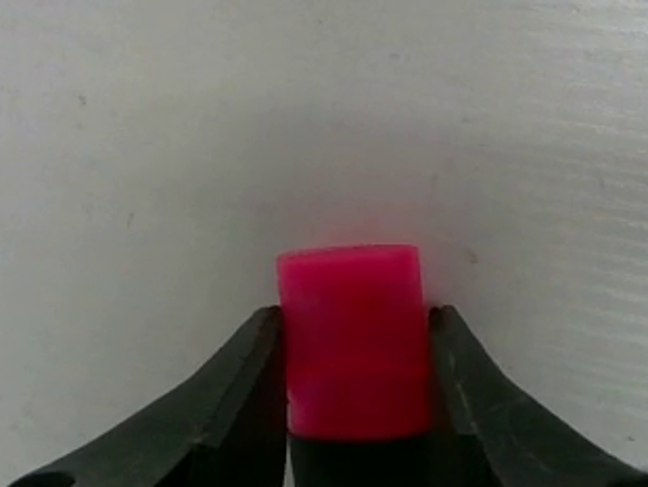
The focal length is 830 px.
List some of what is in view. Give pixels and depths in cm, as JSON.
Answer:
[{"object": "bright pink cap", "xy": [350, 362], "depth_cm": 13.5}]

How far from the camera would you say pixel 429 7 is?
142 mm

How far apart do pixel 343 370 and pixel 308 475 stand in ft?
0.060

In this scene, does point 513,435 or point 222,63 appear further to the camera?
point 222,63

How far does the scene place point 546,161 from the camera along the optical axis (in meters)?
0.141

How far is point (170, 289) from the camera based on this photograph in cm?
16.5

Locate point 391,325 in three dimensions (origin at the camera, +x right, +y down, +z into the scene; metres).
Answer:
(0.011, 0.013, 0.136)

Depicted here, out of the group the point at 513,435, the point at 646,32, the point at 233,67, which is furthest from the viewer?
the point at 233,67

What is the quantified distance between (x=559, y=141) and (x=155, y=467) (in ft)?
0.298

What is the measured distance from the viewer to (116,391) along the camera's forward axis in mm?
172

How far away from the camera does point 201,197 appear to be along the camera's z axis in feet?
0.524

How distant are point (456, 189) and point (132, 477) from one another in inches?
3.38

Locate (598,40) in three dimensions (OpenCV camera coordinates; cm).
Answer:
(4.6, -3.4, 13.5)

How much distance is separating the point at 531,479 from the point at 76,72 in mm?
124

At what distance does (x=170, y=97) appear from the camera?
0.518ft

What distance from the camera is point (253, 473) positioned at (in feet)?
0.338

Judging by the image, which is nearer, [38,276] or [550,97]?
[550,97]

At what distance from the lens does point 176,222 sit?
0.532 feet
